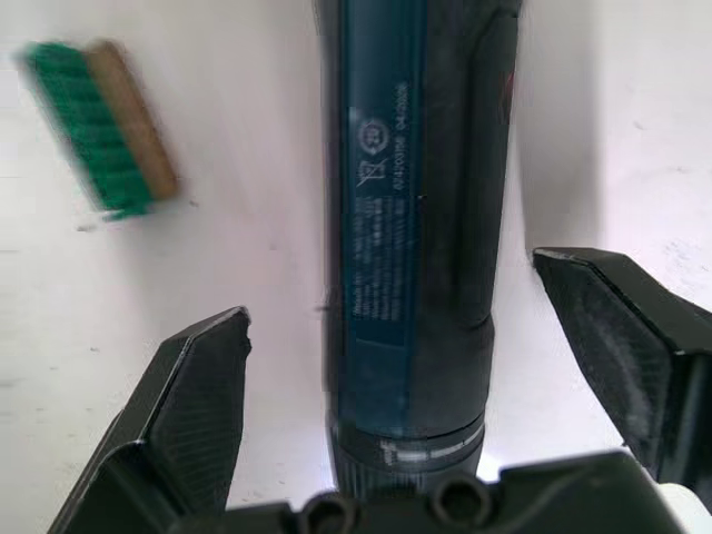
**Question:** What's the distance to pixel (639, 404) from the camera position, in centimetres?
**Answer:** 6.9 cm.

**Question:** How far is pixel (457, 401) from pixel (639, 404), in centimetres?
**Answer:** 3.5 cm.

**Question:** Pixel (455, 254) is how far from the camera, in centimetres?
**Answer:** 8.1 cm.

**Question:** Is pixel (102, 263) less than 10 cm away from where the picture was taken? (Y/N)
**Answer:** N.

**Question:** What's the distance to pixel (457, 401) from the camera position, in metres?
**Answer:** 0.093 m.

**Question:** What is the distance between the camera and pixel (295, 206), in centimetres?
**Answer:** 11.2 cm.

